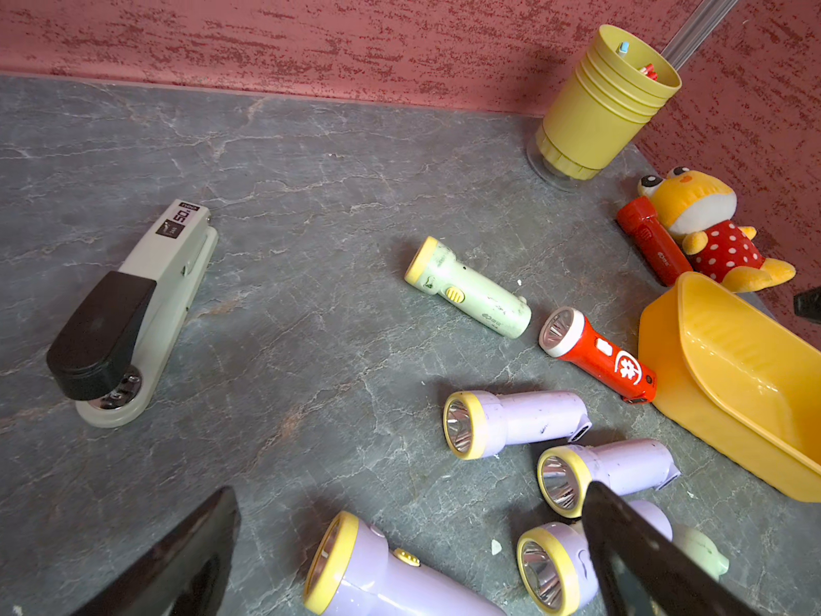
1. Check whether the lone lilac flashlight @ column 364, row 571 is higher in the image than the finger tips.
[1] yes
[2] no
[2] no
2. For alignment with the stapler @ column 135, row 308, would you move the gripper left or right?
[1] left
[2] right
[1] left
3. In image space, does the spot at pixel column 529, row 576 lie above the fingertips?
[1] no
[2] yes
[1] no
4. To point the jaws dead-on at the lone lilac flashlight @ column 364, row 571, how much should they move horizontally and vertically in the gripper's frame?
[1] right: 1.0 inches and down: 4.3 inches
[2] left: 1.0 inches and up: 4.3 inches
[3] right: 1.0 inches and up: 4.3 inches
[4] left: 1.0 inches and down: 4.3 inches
[4] left: 1.0 inches and down: 4.3 inches
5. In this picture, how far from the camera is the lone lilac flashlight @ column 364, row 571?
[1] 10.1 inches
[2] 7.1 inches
[2] 7.1 inches
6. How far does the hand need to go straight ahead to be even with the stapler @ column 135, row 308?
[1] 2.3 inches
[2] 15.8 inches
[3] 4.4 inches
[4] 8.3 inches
[3] 4.4 inches
